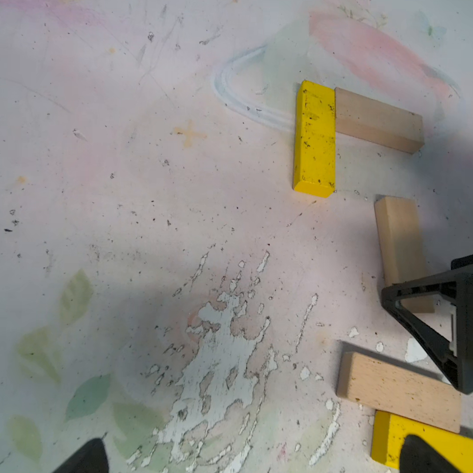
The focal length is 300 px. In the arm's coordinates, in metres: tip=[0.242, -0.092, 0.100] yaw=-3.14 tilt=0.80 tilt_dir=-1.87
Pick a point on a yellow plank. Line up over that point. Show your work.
Yellow plank: at (314, 139)
Going straight down, the gripper lands at: (209, 405)
Gap right in the image ≈ 0.072 m
Gap up in the image ≈ 0.181 m
Image right, in the arm's axes = (cos(yaw), sin(yaw)) = (cos(-3.14), sin(-3.14)) = (-1.000, -0.002)
Image up, in the arm's axes = (-sin(yaw), cos(yaw)) = (0.002, -1.000)
Move = gap right × image right + gap up × image up = 0.072 × (-1.000, -0.002) + 0.181 × (0.002, -1.000) = (-0.072, -0.181) m
New position = tip + move = (0.242, -0.092) + (-0.072, -0.181) = (0.170, -0.273) m
Distance to move = √((-0.072)² + (-0.181)²) = 0.195 m
Lined up before the move (within 0.02 m)? 0.195 ≥ 0.02, so no
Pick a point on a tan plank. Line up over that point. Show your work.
Tan plank: at (379, 120)
Going straight down, the gripper lands at: (209, 405)
Gap right in the image ≈ 0.137 m
Gap up in the image ≈ 0.212 m
Image right, in the arm's axes = (cos(yaw), sin(yaw)) = (cos(-3.14), sin(-3.14)) = (-1.000, -0.002)
Image up, in the arm's axes = (-sin(yaw), cos(yaw)) = (0.002, -1.000)
Move = gap right × image right + gap up × image up = 0.137 × (-1.000, -0.002) + 0.212 × (0.002, -1.000) = (-0.137, -0.212) m
New position = tip + move = (0.242, -0.092) + (-0.137, -0.212) = (0.105, -0.304) m
Distance to move = √((-0.137)² + (-0.212)²) = 0.252 m
Lined up before the move (within 0.02 m)? 0.252 ≥ 0.02, so no
